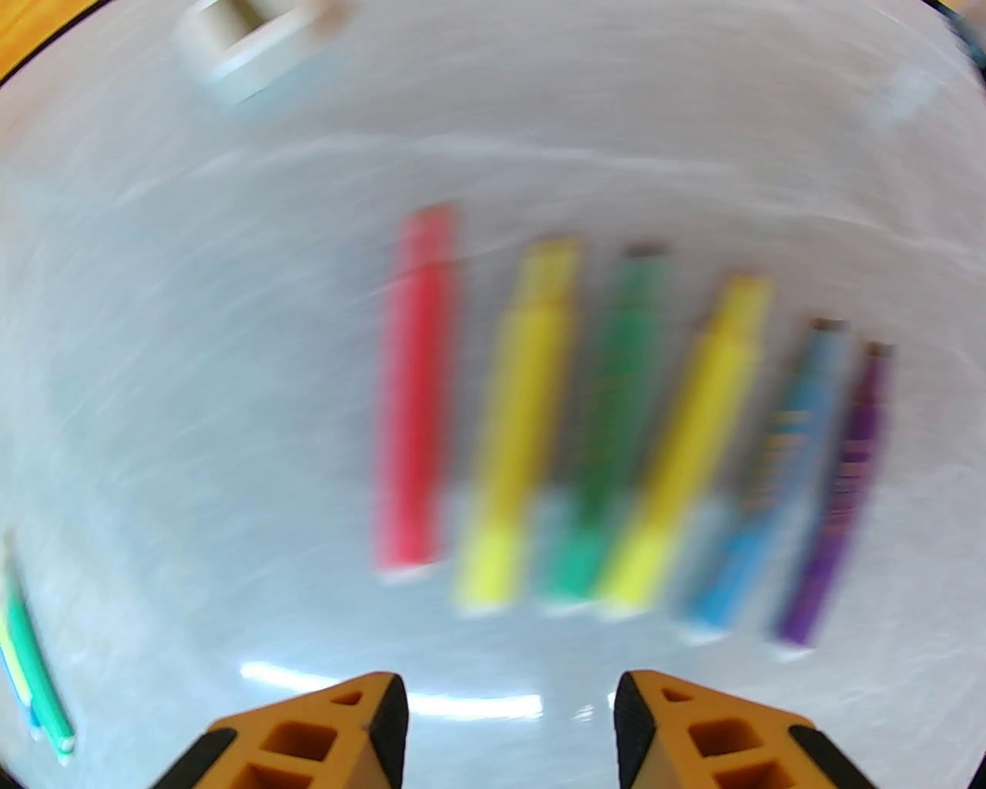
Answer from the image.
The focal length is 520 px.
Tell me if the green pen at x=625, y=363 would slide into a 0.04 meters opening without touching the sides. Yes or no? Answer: yes
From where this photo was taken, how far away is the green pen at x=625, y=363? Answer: The scene depth at the green pen at x=625, y=363 is 0.155 meters.
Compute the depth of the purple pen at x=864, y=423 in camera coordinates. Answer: From the viewpoint of this photo, the purple pen at x=864, y=423 is 0.156 meters away.
